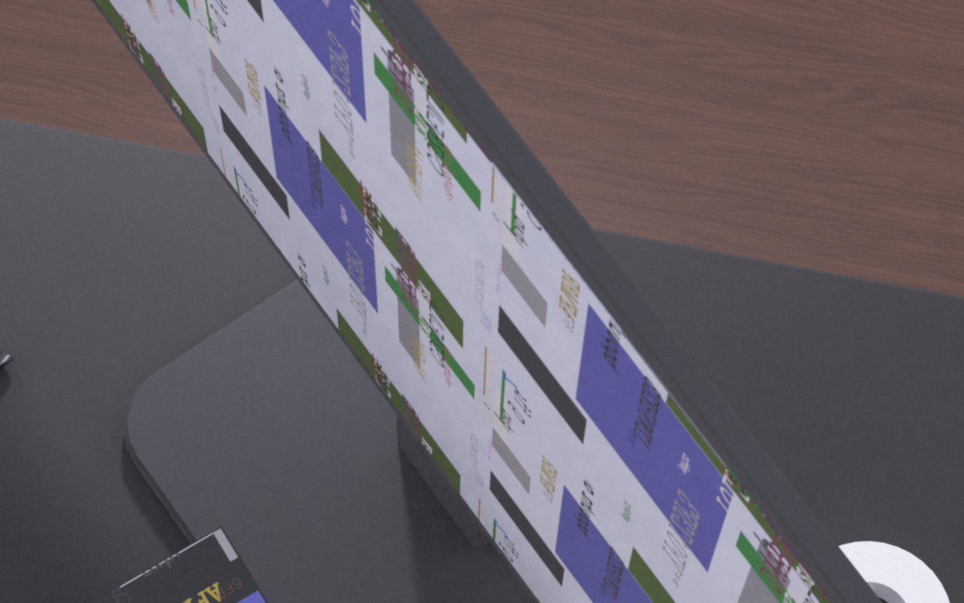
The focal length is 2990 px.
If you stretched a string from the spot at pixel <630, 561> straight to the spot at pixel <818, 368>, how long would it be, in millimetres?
344 millimetres
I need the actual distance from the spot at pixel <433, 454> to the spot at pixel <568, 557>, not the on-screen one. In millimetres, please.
121 millimetres
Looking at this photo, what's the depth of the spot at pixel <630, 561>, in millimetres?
905 millimetres
